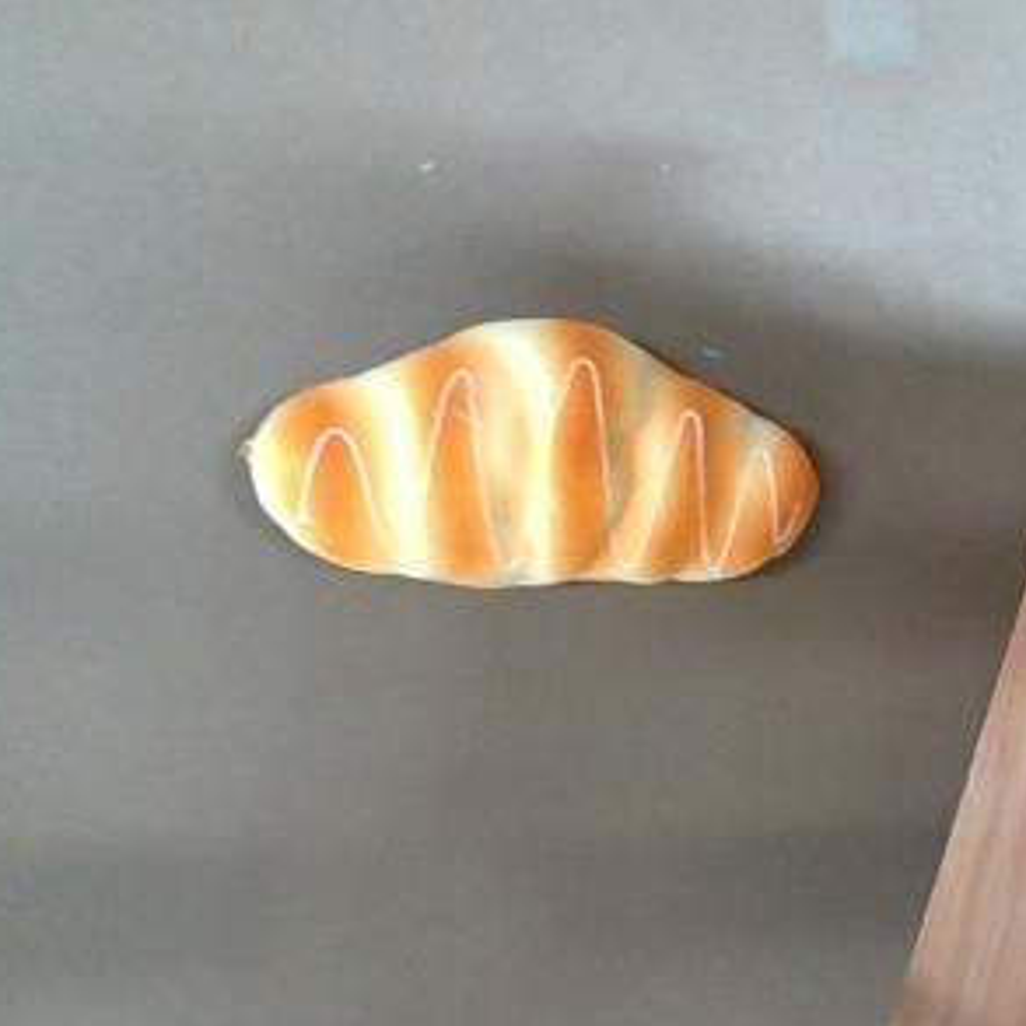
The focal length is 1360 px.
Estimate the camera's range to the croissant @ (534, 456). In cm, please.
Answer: Estimated at 30 cm.
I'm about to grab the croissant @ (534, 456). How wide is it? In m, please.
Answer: Around 0.06 m across.
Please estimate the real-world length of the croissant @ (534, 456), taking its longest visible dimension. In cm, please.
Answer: 13 cm.
